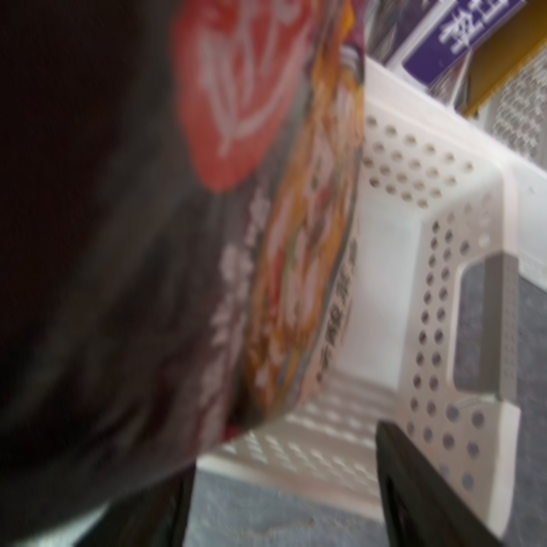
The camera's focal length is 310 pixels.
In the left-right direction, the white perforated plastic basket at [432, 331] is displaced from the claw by 10.6 centimeters right.
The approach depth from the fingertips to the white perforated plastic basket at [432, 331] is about 11.5 centimeters.
